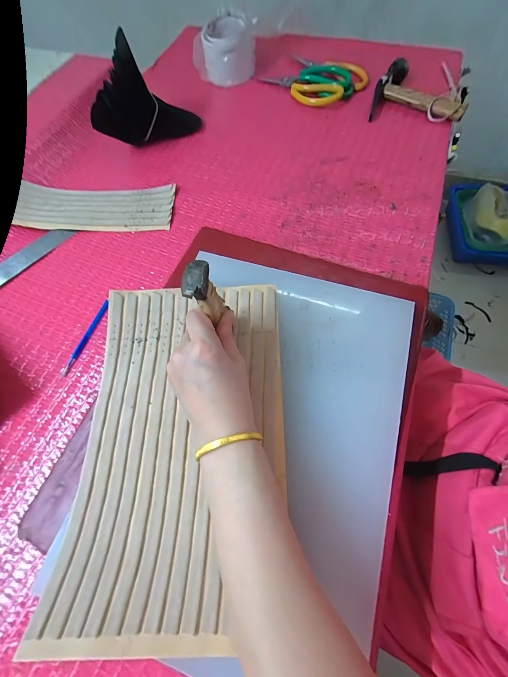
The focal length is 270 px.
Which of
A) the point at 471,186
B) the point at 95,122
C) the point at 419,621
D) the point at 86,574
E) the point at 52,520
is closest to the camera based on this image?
the point at 86,574

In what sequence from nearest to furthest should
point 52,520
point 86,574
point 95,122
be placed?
1. point 86,574
2. point 52,520
3. point 95,122

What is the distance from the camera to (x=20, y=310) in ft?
1.214

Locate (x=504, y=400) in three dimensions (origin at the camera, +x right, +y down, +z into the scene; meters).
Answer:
(0.350, 0.087, 0.379)

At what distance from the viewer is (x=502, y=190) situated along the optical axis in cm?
122.0

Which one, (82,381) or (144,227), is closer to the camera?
(82,381)

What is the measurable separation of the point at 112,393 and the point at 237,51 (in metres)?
0.646

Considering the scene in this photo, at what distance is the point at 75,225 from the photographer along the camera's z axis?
1.359 feet

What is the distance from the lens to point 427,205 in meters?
0.401

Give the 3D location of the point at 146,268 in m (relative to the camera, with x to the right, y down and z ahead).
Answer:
(-0.153, -0.100, 0.386)

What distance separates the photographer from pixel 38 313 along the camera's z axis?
36.7 cm

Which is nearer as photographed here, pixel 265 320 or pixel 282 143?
pixel 265 320

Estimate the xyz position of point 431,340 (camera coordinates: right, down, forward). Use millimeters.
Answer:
(714, 9, 1090)

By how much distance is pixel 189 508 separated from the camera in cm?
23.3

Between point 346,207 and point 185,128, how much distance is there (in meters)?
0.327

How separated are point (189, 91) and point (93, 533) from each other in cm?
75.8

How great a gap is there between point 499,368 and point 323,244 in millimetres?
1118

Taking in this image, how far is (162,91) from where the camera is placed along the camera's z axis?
58.7 centimetres

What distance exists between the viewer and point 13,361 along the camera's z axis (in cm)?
34.0

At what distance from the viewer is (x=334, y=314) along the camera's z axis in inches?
11.75

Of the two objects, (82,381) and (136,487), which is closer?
(136,487)

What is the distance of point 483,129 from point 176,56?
3.502 ft

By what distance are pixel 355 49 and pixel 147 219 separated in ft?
1.985
